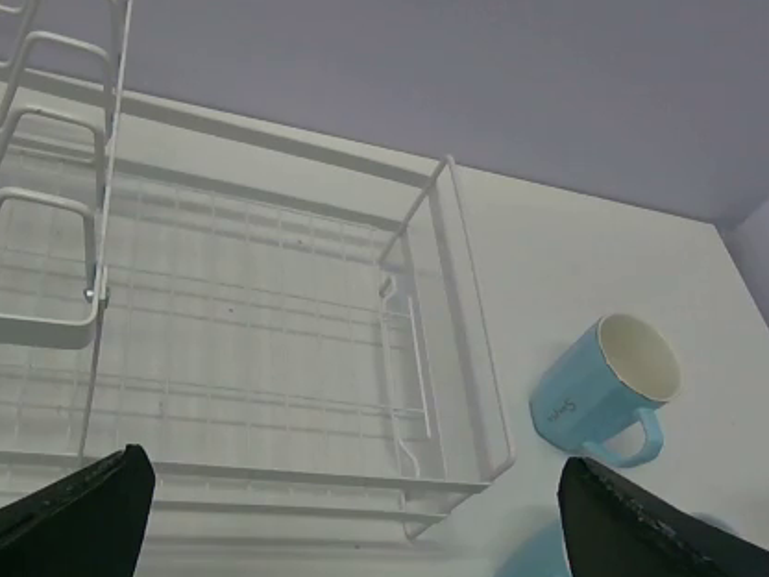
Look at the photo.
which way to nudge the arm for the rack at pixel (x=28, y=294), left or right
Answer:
left
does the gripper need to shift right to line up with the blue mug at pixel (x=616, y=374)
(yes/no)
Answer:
yes
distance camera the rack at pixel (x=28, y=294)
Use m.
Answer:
approximately 0.490 meters
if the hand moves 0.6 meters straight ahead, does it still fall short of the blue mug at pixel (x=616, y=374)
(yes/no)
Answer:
no
